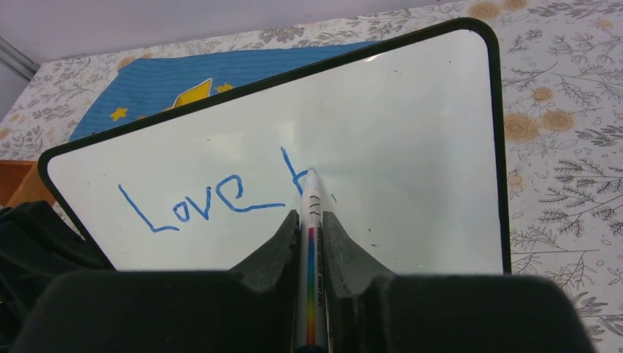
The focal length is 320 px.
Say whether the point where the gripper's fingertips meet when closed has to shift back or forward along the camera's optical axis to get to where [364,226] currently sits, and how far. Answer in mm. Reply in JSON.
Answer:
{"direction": "forward", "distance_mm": 68}

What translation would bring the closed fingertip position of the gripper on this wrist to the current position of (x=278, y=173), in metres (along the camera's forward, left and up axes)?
(0.055, 0.023, 0.023)

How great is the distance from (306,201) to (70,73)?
27.51 inches

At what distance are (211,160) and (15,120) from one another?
24.97 inches

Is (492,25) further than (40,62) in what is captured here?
No

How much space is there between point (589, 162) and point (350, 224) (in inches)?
10.51

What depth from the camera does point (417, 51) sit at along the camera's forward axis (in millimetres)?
170

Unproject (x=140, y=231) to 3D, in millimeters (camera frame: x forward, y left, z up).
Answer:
(233, 128, -38)

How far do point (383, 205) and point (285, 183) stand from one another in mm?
66

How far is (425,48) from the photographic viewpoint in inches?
6.66

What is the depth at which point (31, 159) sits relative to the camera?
518 millimetres

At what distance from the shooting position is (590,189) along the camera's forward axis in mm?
298

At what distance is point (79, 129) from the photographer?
0.478 metres

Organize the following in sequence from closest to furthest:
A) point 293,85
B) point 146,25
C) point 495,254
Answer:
point 293,85 < point 495,254 < point 146,25

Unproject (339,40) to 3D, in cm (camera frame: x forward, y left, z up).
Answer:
(48.0, -3.7, 21.2)

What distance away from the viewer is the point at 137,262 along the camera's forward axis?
245 mm

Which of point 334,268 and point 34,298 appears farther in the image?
point 34,298

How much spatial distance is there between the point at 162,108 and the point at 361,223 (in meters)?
0.399

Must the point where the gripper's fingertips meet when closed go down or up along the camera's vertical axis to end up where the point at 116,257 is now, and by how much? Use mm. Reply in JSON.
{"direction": "down", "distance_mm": 41}

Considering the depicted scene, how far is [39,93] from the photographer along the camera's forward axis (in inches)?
24.19

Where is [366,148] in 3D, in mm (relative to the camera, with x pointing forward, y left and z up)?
(194, -32, 19)

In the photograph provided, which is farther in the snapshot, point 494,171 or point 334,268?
point 494,171

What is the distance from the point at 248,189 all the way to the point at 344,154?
0.220 feet

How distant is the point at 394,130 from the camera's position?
7.42 inches

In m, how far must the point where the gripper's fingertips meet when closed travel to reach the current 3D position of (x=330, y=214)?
0.012

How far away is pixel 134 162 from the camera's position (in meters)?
0.210

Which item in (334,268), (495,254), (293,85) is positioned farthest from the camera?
(495,254)
